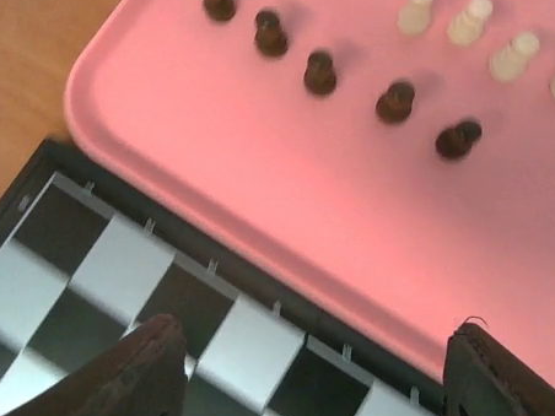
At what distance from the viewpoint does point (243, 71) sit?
0.226m

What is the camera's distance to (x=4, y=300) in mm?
208

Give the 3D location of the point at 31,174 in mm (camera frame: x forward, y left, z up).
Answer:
(214, 105, 15)

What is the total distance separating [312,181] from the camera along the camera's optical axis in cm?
21.8

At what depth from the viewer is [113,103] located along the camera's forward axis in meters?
0.228

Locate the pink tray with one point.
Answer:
[290, 190]

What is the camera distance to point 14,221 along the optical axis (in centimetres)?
21.1

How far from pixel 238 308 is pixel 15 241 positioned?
0.323 feet

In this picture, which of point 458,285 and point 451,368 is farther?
point 458,285

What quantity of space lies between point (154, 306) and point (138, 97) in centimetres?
9.6

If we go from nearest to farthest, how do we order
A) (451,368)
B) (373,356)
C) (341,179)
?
(451,368) < (373,356) < (341,179)

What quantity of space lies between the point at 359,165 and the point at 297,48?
63mm

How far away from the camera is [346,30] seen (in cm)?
22.4

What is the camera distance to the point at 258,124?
0.222 m

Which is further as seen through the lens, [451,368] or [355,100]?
[355,100]

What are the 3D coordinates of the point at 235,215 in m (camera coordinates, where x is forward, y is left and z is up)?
(0.218, 0.018, -0.003)

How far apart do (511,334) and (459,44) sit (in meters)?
0.134

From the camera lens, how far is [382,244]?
0.212m
